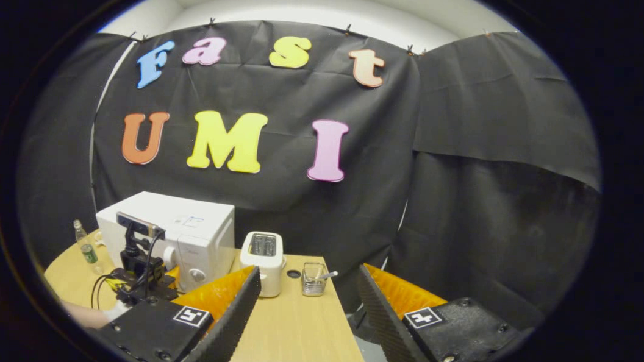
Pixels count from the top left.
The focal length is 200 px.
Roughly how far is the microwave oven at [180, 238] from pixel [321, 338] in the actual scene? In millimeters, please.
475mm.

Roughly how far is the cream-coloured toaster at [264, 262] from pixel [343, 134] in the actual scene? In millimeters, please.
686mm.

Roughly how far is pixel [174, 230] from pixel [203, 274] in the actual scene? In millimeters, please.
154mm.

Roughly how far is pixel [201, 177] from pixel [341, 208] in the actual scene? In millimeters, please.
692mm.

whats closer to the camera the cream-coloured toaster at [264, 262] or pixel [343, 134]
The cream-coloured toaster at [264, 262].

